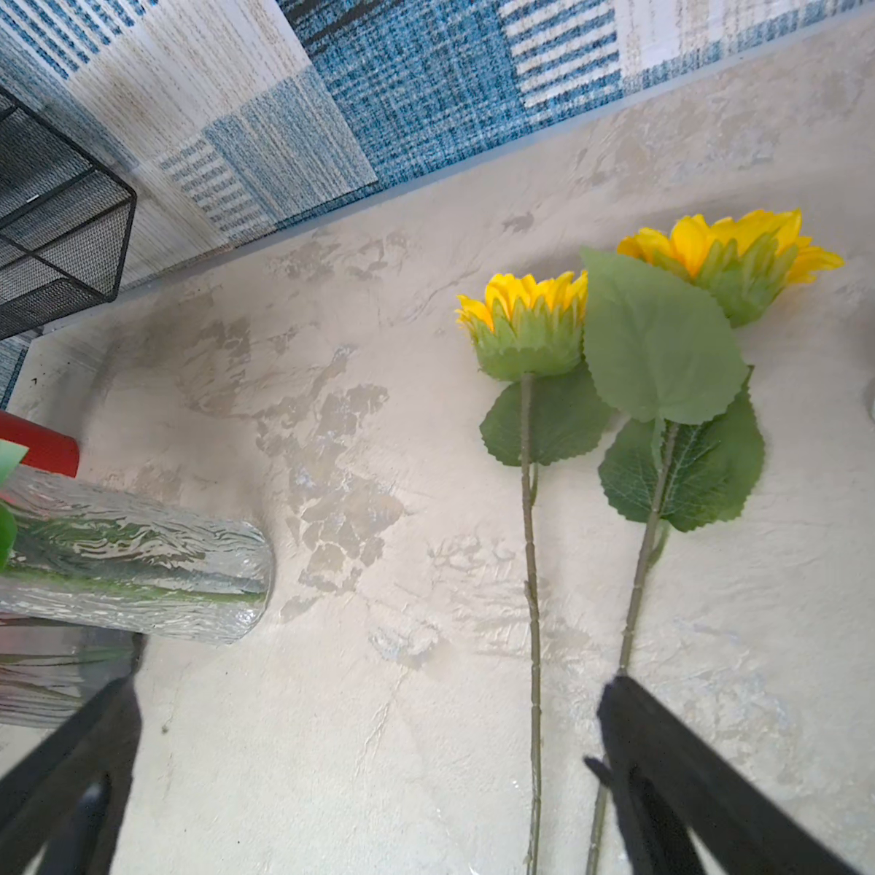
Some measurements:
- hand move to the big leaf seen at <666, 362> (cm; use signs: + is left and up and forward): (-14.1, 1.1, 16.4)
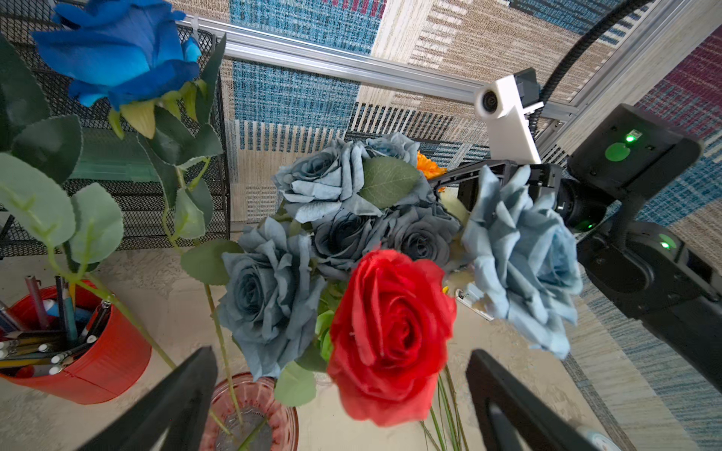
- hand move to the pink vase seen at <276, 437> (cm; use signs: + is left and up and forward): (7.2, -20.6, 6.9)
